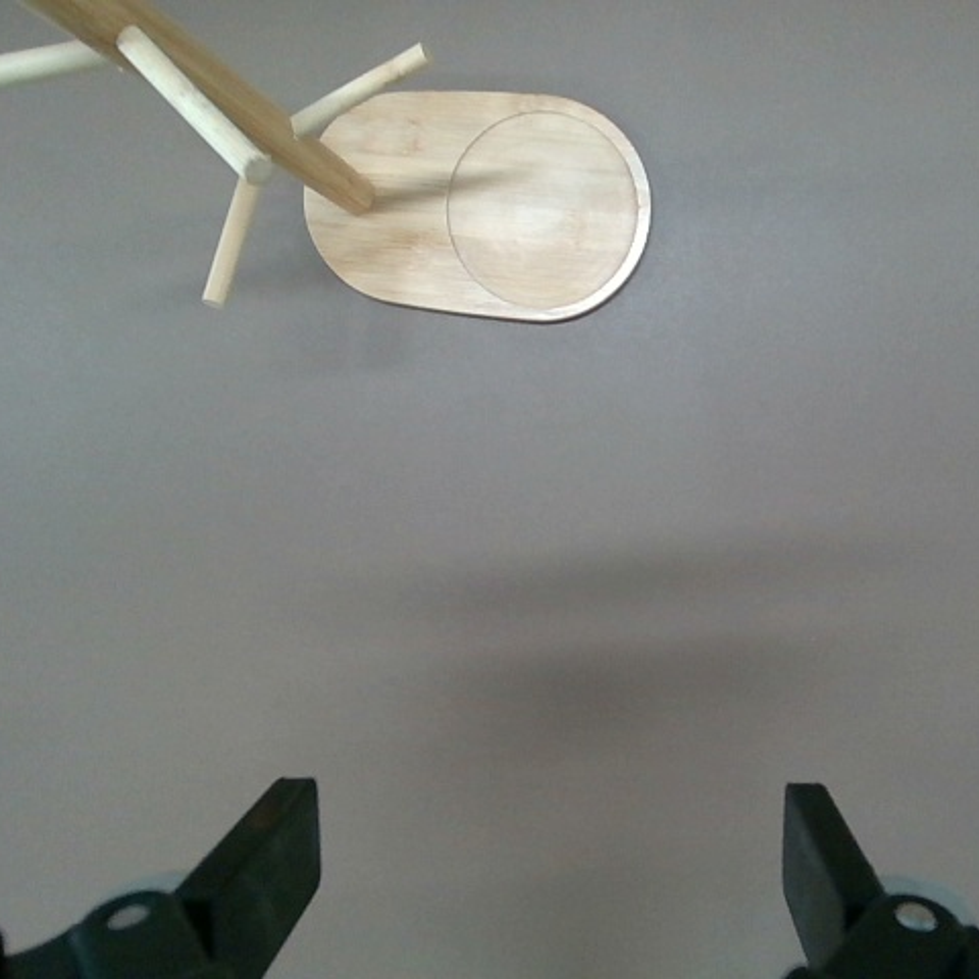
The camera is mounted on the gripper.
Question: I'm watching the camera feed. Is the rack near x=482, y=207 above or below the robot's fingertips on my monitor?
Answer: above

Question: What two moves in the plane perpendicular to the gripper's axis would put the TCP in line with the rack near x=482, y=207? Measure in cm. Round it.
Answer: left 7, then up 21

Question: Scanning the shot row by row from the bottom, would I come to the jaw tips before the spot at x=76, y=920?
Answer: no

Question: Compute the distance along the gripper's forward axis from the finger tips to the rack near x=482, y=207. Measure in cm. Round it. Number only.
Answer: 35

